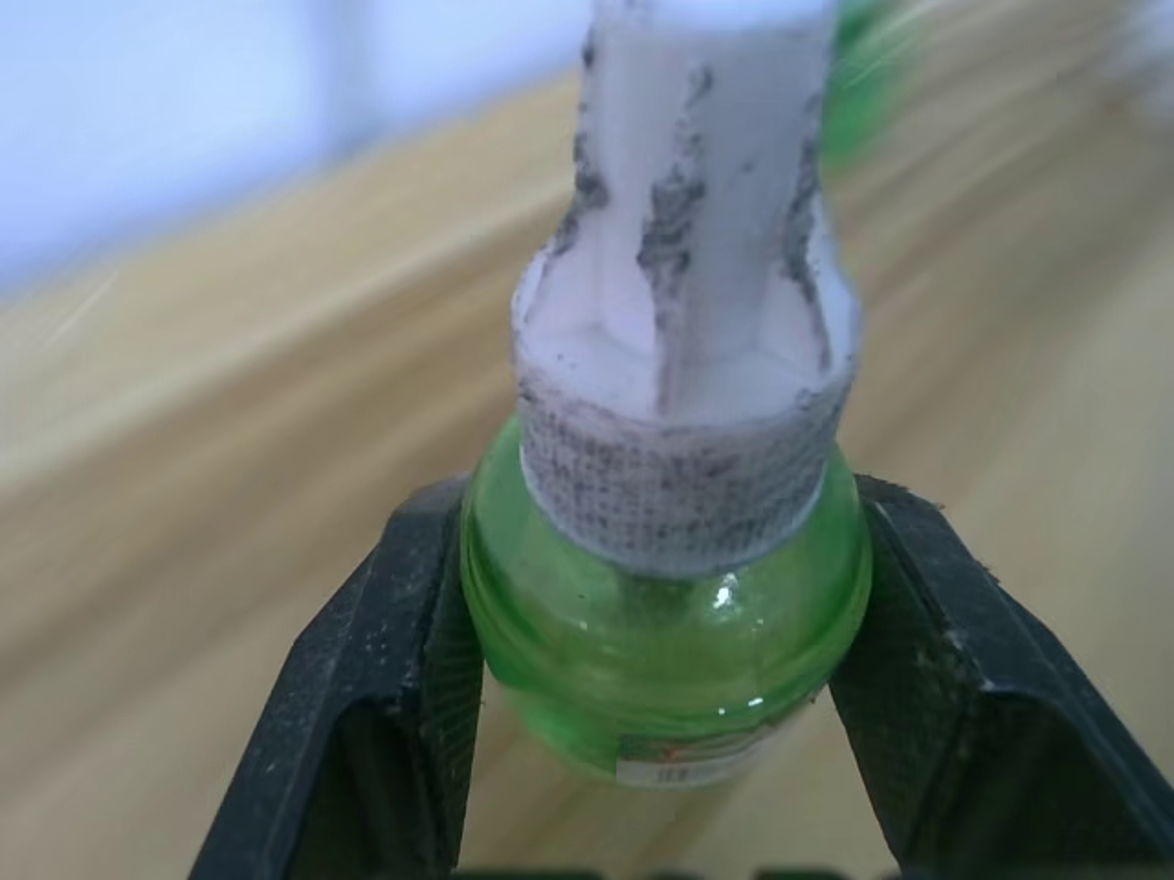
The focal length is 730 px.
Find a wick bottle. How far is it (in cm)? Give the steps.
Location: (666, 563)
Edge pixels: (518, 394), (846, 394)
Size in the image = 846 - 518 = 328 px
Real size ≈ 2.5 cm
Depth = focal length × real size / size in the image = 730 × 2.5 / 328 = 5.6 cm
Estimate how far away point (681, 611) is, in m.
0.061
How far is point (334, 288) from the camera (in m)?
0.180
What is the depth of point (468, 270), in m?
0.188
